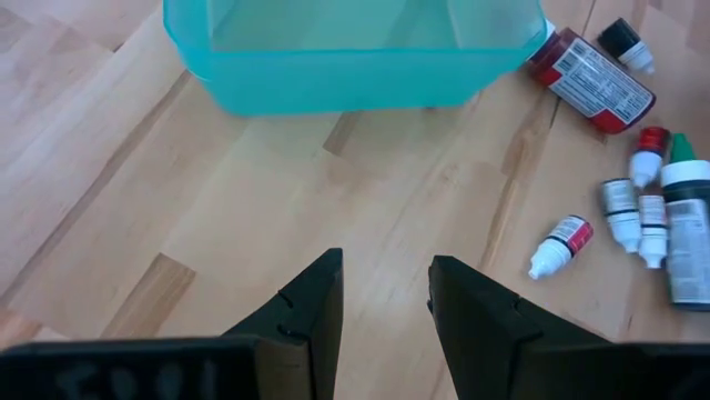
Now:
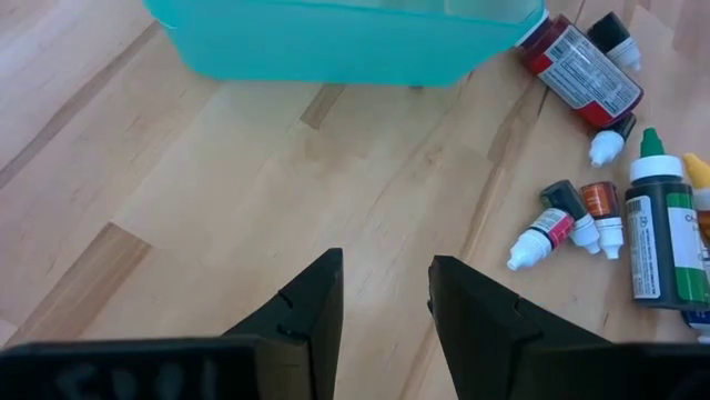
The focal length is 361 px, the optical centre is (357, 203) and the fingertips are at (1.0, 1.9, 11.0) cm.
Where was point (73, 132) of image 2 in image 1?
[125, 174]
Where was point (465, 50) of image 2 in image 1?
[473, 74]
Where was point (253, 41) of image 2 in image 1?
[278, 84]
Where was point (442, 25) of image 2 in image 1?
[448, 56]
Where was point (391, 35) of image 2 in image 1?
[401, 68]
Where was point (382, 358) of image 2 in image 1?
[409, 366]
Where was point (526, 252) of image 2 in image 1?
[545, 261]
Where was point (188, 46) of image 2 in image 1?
[220, 91]
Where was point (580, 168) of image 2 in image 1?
[596, 176]
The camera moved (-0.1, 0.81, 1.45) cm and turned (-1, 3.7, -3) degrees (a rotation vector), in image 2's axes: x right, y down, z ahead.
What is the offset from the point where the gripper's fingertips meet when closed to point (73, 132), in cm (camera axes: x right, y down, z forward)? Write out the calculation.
Same point in image 1: (125, 174)
Lens distortion: small
With the camera's turn undone = (125, 174) rotated by (1, -3.7, 3) degrees = (92, 153)
Disparity in y = 153 - 132 = 21 px
Pixels from centre = 153 - 203 = -50 px
Depth = (focal length × move down - pixels from centre × move ahead) / disparity = (361 × 0.81 - (-50) × 1.45) / 21 = (292.41 - (-72.5)) / 21 = 364.91 / 21 = 17.4 cm
Right of the camera ≈ -13.9 cm
Down from the camera ≈ -3.4 cm
From the fingertips = (right, down, depth) - fingertips = (-13.9, -3.4, 17.4) - (1.0, 1.9, 11.0) = (-14.9, -5.3, 6.4) cm
Is that point where the fingertips would close? no
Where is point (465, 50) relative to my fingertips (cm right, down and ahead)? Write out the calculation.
Same point in image 1: (473, 74)
Lens distortion: small
With the camera's turn undone = (473, 74) rotated by (1, -3.7, 3) degrees = (455, 75)
Disparity in y = 75 - 50 = 25 px
Pixels from centre = 75 - 203 = -128 px
Depth = (focal length × move down - pixels from centre × move ahead) / disparity = (361 × 0.81 - (-128) × 1.45) / 25 = (292.41 - (-185.6)) / 25 = 478.01 / 25 = 19.1 cm
Right of the camera = (x - centre x) × depth / focal length = (465 - 357) × 19.1 / 361 = 5.7 cm
Down from the camera = (y - centre y) × depth / focal length = (50 - 203) × 19.1 / 361 = -8.1 cm
From the fingertips = (right, down, depth) - fingertips = (5.7, -8.1, 19.1) - (1.0, 1.9, 11.0) = (4.7, -10.0, 8.1) cm
Is that point where the fingertips would close? no
